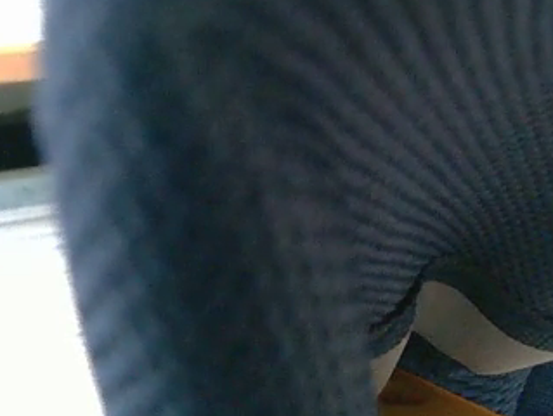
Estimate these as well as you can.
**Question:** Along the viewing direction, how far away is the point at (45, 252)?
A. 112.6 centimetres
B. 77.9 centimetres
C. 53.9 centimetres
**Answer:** B.

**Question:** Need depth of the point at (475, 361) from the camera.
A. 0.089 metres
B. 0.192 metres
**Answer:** A.

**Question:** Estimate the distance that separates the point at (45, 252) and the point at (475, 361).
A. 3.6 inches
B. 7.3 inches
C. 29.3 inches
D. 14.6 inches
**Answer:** C.

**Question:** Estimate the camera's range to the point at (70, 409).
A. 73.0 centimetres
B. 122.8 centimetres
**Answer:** A.

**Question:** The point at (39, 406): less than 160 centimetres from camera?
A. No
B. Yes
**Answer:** B.

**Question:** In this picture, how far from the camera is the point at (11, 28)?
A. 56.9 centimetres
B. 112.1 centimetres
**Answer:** A.

